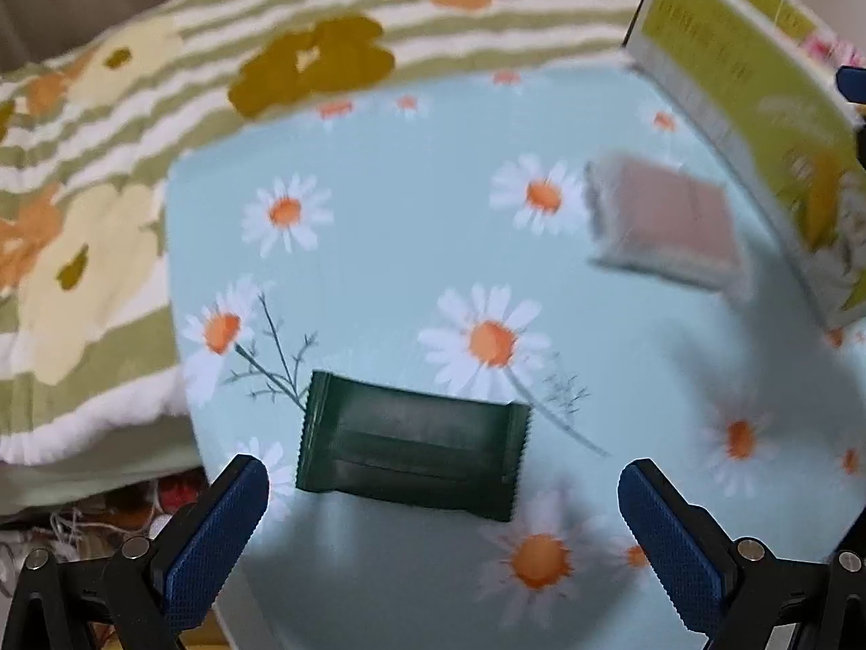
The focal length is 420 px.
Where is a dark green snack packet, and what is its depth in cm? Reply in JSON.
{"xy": [412, 449], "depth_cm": 17.6}
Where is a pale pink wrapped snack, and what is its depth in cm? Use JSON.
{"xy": [665, 226], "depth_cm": 20.0}
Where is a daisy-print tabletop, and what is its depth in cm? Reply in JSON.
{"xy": [615, 638], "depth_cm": 15.2}
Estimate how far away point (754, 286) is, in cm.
22.5
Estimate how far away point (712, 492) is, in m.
0.18
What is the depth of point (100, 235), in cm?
38.5
